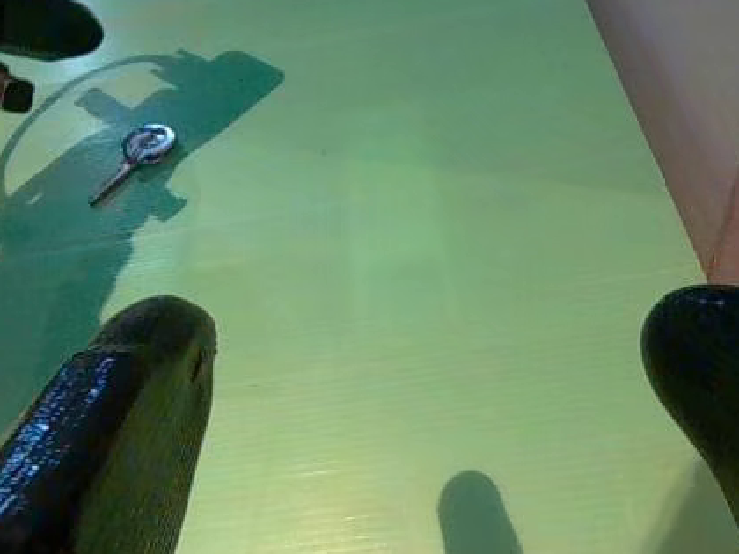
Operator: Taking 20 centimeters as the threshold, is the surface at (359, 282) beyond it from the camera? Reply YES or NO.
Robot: YES
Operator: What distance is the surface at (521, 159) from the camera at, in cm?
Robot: roughly 26.8 centimeters
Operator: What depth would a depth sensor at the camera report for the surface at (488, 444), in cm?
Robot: roughly 19.9 centimeters
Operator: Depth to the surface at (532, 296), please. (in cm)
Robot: roughly 22.8 centimeters
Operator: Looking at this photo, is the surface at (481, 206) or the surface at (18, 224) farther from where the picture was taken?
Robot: the surface at (18, 224)
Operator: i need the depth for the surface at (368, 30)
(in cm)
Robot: roughly 34.5 centimeters
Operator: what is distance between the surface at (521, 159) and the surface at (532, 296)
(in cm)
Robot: roughly 6.5 centimeters
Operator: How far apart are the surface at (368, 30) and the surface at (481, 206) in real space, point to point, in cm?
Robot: roughly 13.5 centimeters
